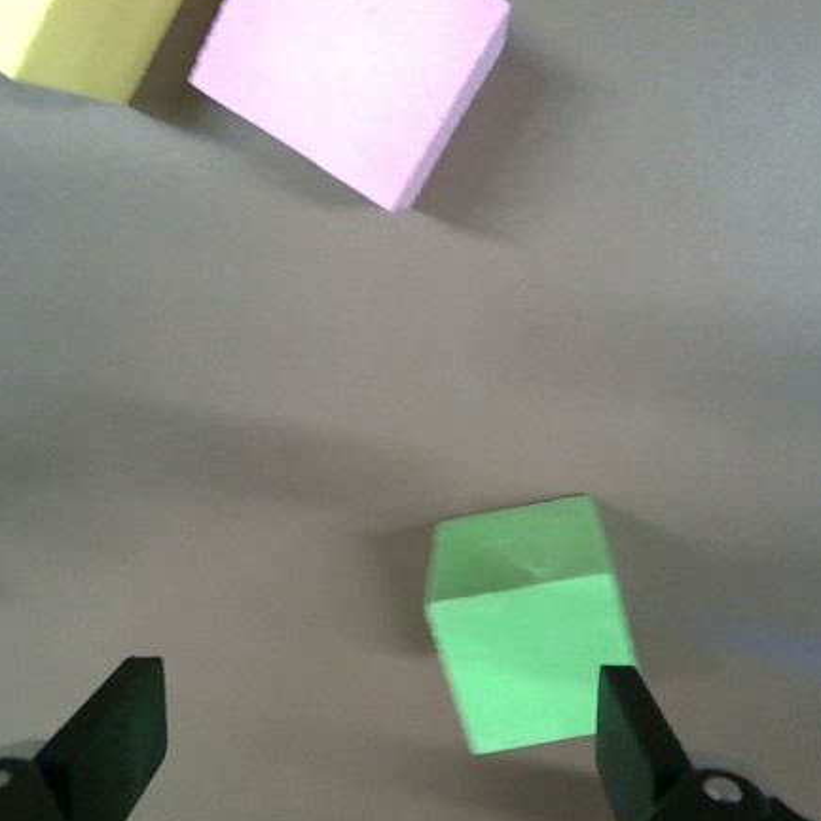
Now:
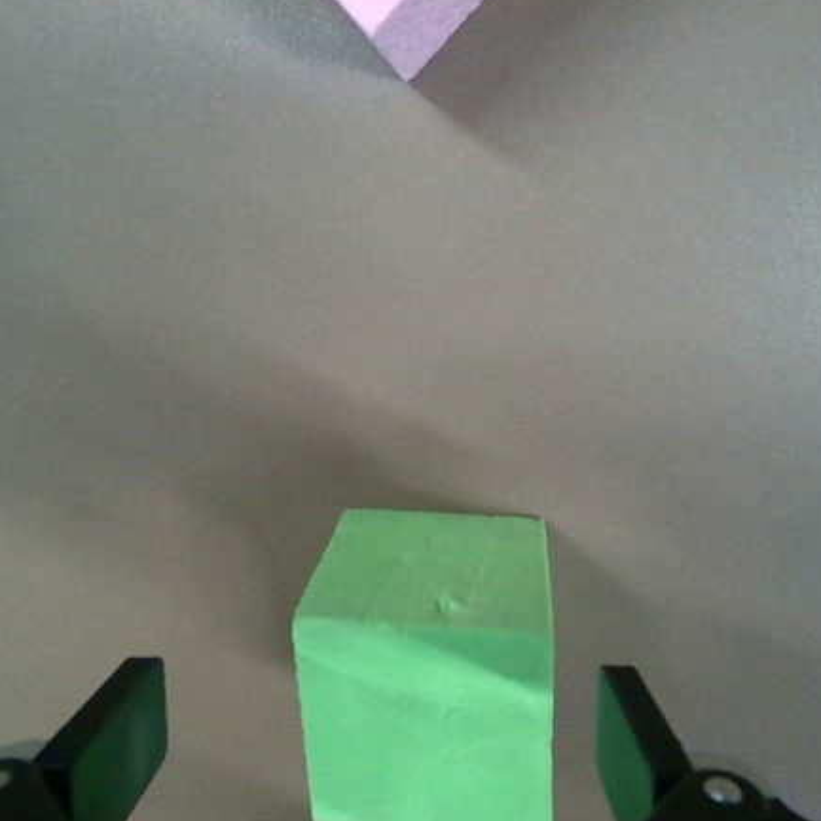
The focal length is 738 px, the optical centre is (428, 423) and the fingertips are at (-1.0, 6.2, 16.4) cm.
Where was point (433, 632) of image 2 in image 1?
[526, 592]
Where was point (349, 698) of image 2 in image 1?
[479, 653]
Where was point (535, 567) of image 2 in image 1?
[590, 530]
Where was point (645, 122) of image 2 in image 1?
[588, 190]
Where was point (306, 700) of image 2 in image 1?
[448, 661]
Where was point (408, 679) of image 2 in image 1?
[516, 629]
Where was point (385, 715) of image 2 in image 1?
[507, 659]
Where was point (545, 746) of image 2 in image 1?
[626, 655]
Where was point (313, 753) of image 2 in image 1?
[462, 699]
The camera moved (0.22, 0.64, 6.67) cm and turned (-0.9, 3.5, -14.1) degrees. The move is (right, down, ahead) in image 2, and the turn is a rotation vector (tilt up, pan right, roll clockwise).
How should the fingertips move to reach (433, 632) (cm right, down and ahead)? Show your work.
In image 1: (526, 592)
Lens distortion: small
Corrected for the turn = (526, 592) rotated by (0.9, -3.5, 14.1) degrees = (438, 592)
Shift in y = 592 - 632 = -40 px
Pixels from centre = 592 - 423 = 169 px
Depth = (focal length * move down - pixels from centre * move ahead) / shift = (738 * 0.64 - 169 * 6.67) / (-40) = (472.32 - 1127.23) / (-40) = -654.91 / (-40) = 16.4 cm
Right of the camera = (x - centre x) * depth / focal length = (433 - 428) * 16.4 / 738 = 0.1 cm
Down from the camera = (y - centre y) * depth / focal length = (632 - 423) * 16.4 / 738 = 4.6 cm
Offset = (right, down, depth) - fingertips = (0.1, 4.6, 16.4) - (-1.0, 6.2, 16.4) = (1.1, -1.6, 0.0) cm
Between the fingers? maybe
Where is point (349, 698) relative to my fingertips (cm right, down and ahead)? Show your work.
In image 1: (479, 653)
Lens distortion: small
Corrected for the turn = (479, 653) rotated by (0.9, -3.5, 14.1) degrees = (378, 640)
Shift in y = 640 - 698 = -58 px
Pixels from centre = 640 - 423 = 217 px
Depth = (focal length * move down - pixels from centre * move ahead) / shift = (738 * 0.64 - 217 * 6.67) / (-58) = (472.32 - 1447.39) / (-58) = -975.07 / (-58) = 16.8 cm
Right of the camera = (x - centre x) * depth / focal length = (349 - 428) * 16.8 / 738 = -1.8 cm
Down from the camera = (y - centre y) * depth / focal length = (698 - 423) * 16.8 / 738 = 6.3 cm
Offset = (right, down, depth) - fingertips = (-1.8, 6.3, 16.8) - (-1.0, 6.2, 16.4) = (-0.8, 0.1, 0.4) cm
Between the fingers? yes
